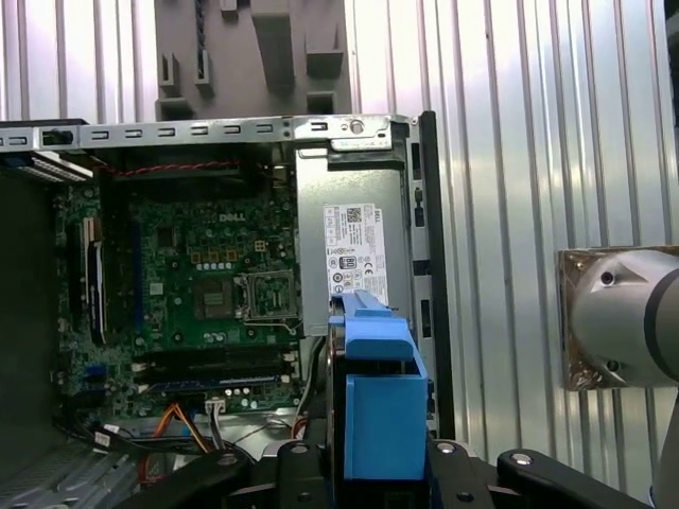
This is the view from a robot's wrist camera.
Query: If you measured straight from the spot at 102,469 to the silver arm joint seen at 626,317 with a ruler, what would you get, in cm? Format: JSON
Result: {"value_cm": 49.6}
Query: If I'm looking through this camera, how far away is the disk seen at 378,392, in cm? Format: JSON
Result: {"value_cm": 10.7}
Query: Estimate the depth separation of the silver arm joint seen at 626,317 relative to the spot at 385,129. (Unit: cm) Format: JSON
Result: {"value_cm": 10.6}
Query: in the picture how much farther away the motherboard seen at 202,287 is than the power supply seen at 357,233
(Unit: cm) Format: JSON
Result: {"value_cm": 12.9}
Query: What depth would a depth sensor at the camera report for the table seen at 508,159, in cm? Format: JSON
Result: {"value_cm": 48.1}
